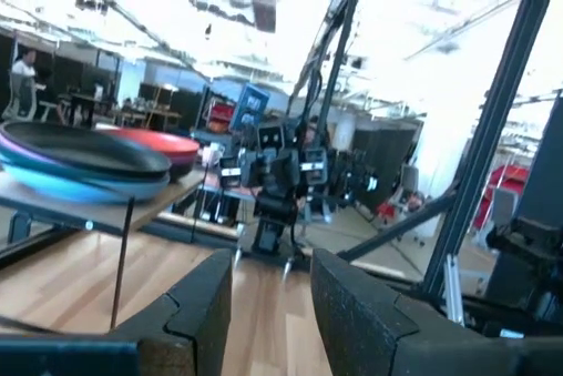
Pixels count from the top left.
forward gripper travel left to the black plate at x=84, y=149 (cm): 38
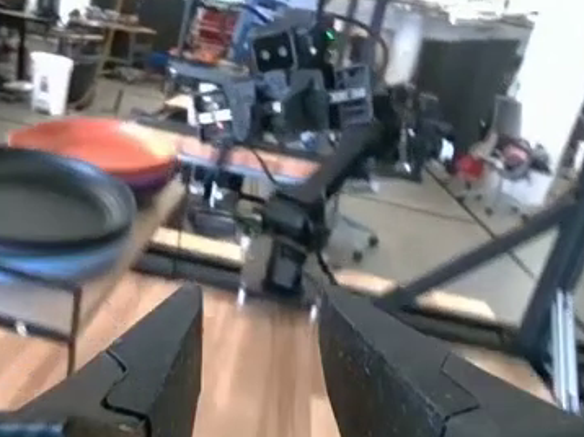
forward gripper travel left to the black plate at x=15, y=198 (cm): 35
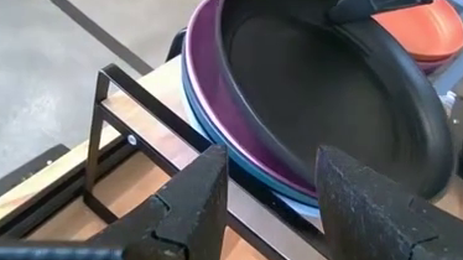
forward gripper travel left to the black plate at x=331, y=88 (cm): 21
